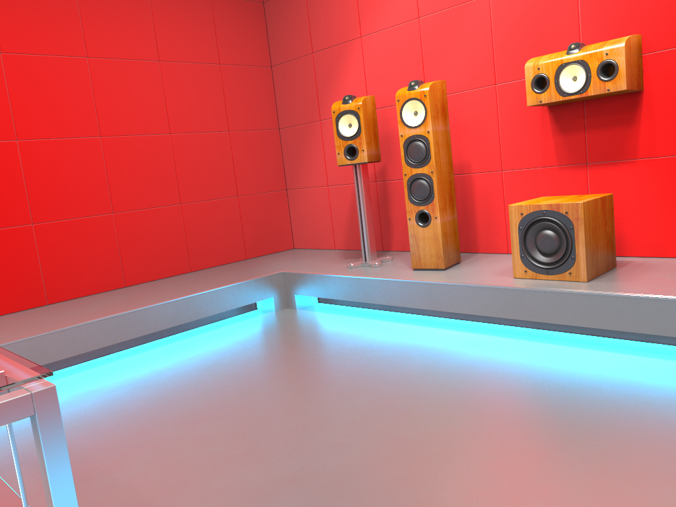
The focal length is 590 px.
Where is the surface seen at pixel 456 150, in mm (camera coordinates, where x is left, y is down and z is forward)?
(-742, -647, 3667)

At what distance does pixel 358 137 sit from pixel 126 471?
90.8 inches

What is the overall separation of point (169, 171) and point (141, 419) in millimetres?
2281

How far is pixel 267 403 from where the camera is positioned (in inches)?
90.0

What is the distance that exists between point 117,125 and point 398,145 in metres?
1.87

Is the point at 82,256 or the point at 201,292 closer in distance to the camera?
the point at 201,292

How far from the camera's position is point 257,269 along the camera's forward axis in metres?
4.08

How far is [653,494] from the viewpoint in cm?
143

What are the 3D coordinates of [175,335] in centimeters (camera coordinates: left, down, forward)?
(97, 49, 350)

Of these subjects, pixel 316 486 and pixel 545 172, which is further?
pixel 545 172

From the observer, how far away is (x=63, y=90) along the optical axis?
363 centimetres

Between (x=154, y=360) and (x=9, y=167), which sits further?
(x=9, y=167)

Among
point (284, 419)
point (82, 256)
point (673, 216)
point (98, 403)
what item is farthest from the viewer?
point (82, 256)

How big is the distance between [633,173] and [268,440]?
2.25 meters

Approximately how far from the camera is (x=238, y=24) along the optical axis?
14.8ft

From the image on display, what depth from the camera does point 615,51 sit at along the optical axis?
2705 millimetres

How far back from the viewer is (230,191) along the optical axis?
450cm

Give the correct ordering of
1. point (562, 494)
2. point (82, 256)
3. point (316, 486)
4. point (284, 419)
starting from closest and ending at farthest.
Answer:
point (562, 494) < point (316, 486) < point (284, 419) < point (82, 256)

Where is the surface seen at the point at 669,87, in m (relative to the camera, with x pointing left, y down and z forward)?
(-1.57, -0.79, 2.78)

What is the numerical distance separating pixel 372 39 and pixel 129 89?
1674 mm

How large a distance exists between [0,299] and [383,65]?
279 centimetres

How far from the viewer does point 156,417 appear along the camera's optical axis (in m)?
2.27

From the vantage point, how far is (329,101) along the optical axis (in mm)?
4364
